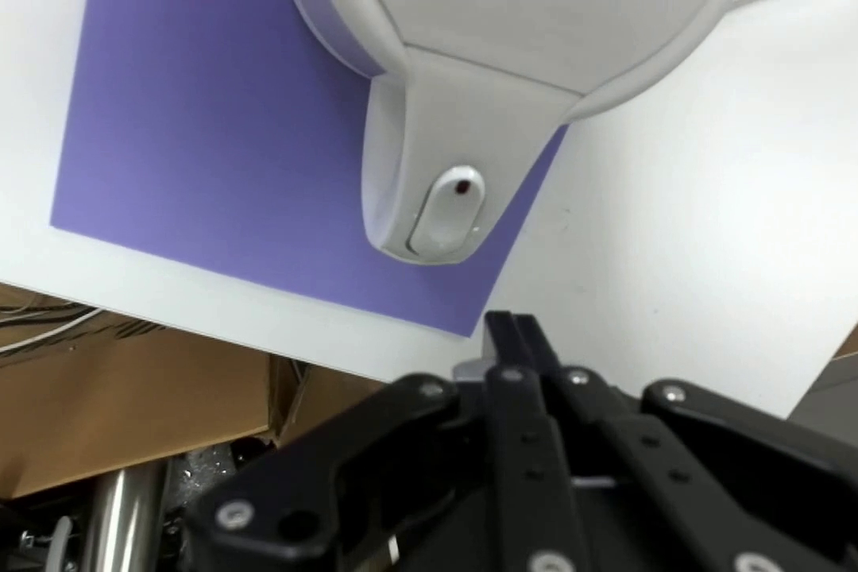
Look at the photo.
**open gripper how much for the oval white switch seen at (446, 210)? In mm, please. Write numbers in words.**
Sixteen millimetres.

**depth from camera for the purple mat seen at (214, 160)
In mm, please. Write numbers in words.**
Three hundred nineteen millimetres.

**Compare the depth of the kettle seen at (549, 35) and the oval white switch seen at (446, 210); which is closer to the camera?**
The kettle.

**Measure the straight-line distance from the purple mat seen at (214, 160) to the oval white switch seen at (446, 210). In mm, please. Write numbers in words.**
One hundred ninety-four millimetres.

